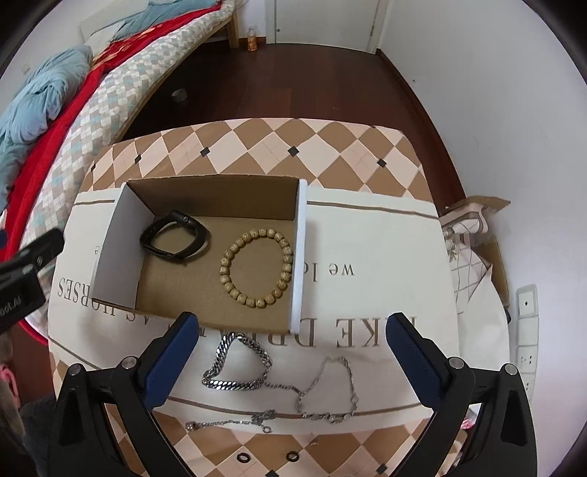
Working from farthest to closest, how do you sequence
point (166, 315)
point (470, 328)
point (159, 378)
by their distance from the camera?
point (470, 328) > point (166, 315) > point (159, 378)

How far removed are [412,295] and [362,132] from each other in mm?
241

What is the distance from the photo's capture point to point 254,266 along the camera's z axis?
0.221m

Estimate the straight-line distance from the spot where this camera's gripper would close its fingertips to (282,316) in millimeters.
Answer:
81

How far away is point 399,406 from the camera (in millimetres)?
175

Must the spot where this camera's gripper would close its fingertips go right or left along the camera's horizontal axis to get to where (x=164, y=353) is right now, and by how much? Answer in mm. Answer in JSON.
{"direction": "left", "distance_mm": 51}

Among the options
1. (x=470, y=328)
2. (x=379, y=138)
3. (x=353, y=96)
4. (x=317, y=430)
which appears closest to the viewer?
(x=317, y=430)

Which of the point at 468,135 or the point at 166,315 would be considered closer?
the point at 166,315

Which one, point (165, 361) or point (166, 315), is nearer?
point (165, 361)

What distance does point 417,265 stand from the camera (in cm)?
22.9

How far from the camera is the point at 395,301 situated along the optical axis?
0.704 feet

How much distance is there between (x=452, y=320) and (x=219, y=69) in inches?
68.74

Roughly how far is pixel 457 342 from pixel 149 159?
484 mm

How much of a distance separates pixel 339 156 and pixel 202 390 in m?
0.315

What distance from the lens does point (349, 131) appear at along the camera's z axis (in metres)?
0.294

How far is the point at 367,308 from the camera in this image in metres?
0.212

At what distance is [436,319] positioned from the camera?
0.208m

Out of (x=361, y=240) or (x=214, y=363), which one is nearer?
(x=214, y=363)

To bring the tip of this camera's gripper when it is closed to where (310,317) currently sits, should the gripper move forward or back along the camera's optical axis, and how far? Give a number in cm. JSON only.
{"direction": "forward", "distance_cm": 7.8}

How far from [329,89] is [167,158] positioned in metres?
1.163

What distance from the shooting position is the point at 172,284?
211mm

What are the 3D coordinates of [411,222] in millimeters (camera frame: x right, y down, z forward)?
(145, -33, 247)

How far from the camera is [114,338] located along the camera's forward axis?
18.6 centimetres

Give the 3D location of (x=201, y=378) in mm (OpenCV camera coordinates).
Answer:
(-88, 125, 182)

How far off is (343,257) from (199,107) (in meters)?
1.186

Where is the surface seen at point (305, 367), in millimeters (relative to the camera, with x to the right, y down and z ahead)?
(12, 110, 191)

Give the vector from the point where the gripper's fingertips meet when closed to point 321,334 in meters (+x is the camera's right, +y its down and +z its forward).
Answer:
(0.027, 0.043, 0.073)
